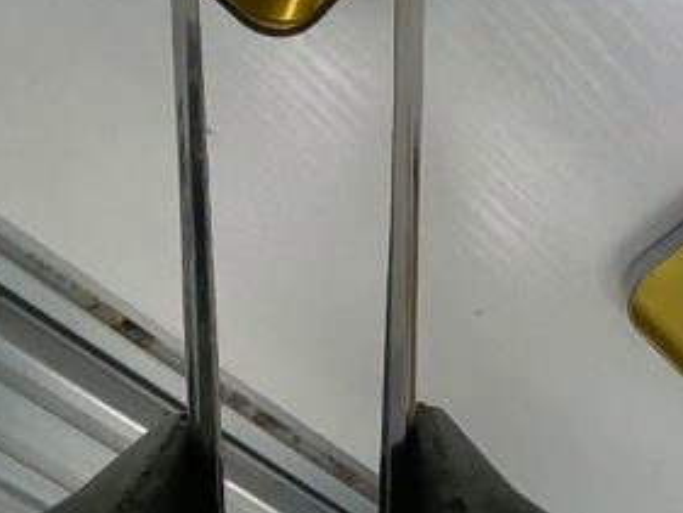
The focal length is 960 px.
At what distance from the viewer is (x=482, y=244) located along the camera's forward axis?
1.045 feet

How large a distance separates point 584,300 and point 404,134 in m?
0.089

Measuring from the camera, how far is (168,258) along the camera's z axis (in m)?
0.323

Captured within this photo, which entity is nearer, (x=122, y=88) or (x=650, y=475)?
(x=122, y=88)

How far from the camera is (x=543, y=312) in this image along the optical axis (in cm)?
33.2

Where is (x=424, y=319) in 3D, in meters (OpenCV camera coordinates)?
(0.029, 0.022, 0.333)

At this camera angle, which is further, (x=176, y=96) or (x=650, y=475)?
(x=650, y=475)

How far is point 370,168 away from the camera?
0.305 m

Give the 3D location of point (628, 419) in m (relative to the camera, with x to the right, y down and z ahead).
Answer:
(0.107, 0.061, 0.355)

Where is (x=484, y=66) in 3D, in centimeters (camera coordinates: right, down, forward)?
(4.2, -5.6, 28.8)

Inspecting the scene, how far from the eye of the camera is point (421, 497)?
126 millimetres

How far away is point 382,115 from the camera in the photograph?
0.295 m

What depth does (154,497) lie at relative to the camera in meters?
0.106

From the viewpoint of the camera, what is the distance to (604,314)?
332 millimetres

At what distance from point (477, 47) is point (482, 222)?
0.191 feet

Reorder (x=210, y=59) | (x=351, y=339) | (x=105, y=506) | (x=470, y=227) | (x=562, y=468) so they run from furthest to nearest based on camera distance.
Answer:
(x=562, y=468) → (x=351, y=339) → (x=470, y=227) → (x=210, y=59) → (x=105, y=506)

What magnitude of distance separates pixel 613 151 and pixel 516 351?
0.262 feet

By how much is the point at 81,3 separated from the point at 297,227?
95 mm

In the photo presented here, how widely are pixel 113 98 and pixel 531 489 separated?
215 mm

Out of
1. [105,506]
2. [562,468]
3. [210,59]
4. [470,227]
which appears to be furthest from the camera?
[562,468]

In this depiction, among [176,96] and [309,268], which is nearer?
[176,96]

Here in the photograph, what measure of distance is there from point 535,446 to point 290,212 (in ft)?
0.439

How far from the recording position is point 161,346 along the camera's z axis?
344mm
